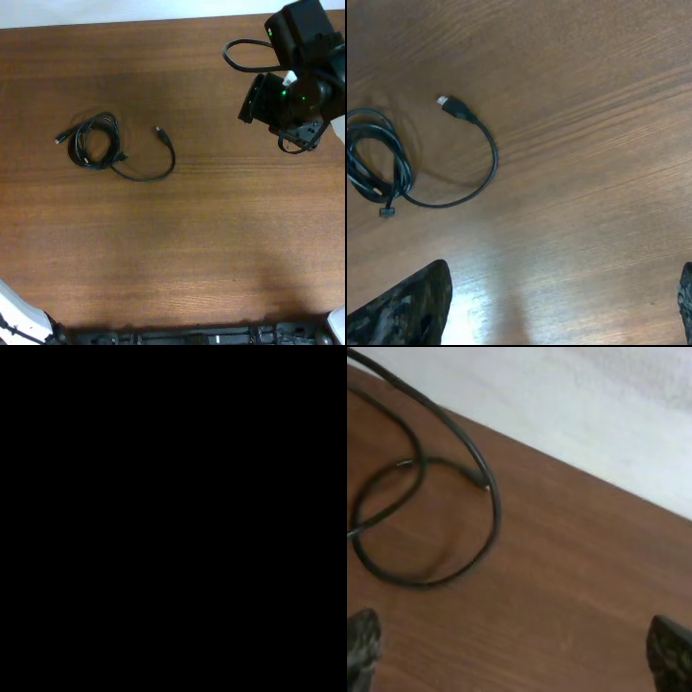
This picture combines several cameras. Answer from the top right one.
Gripper needs to go left or right to reach the plug seen at <451, 103>?
=> Left.
how far forward must the claw go to be level with the plug seen at <451, 103>
Roughly is fine. Don't use digits.
=> Twelve inches.
